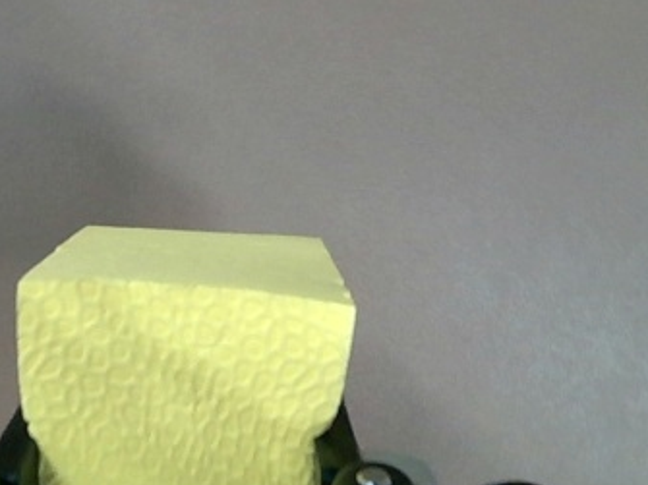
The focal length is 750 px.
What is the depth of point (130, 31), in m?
0.321
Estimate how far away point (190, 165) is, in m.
0.314
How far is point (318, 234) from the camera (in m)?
0.308
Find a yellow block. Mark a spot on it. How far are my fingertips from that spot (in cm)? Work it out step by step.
Where the fingertips would meet: at (185, 410), depth ≈ 16.4 cm
Yellow block: at (184, 356), depth ≈ 13.5 cm
Ahead = object depth − fingertip depth = 13.5 − 16.4 = -2.9 cm
Right of the fingertips ≈ 0.2 cm
Down from the fingertips ≈ -2.0 cm
Distance = √(ahead² + right² + down²) = √((-2.9)² + 0.2² + (-2.0)²) = 3.5 cm
